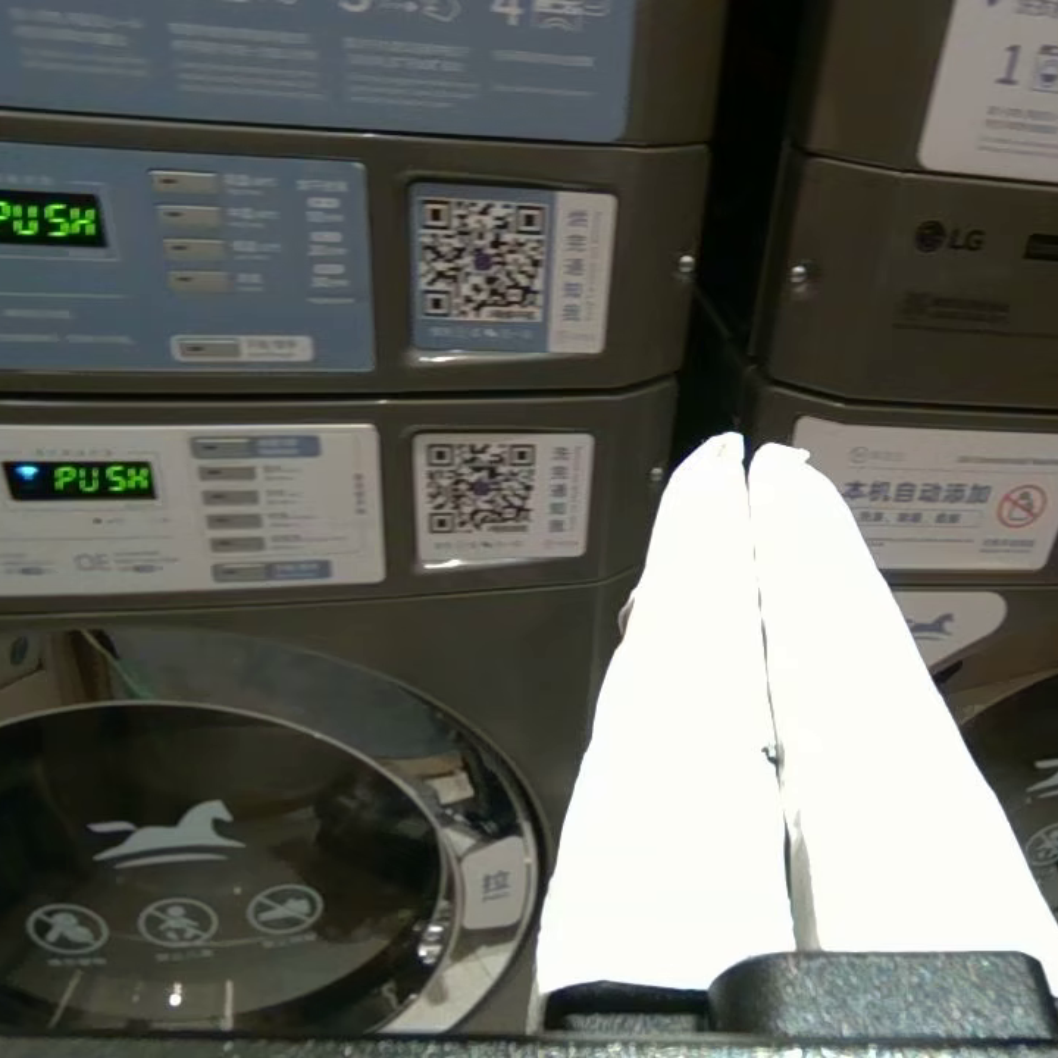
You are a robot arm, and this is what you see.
**Question:** how wide is the QR sticker at <484, 237>, more than 140 millimetres? Write 1 for yes and 0 for no.
**Answer:** 0

**Question:** Is it the square code sticker at <503, 482> or the QR sticker at <484, 237> that's farther from the camera?
**Answer:** the square code sticker

**Question:** I need the width of the square code sticker at <503, 482>. [millimetres]
**Answer:** ~101 millimetres

**Question:** Estimate, in the real 3D scene, the distance from the square code sticker at <503, 482> to the QR sticker at <484, 237>. [millimetres]
**Answer:** ~145 millimetres

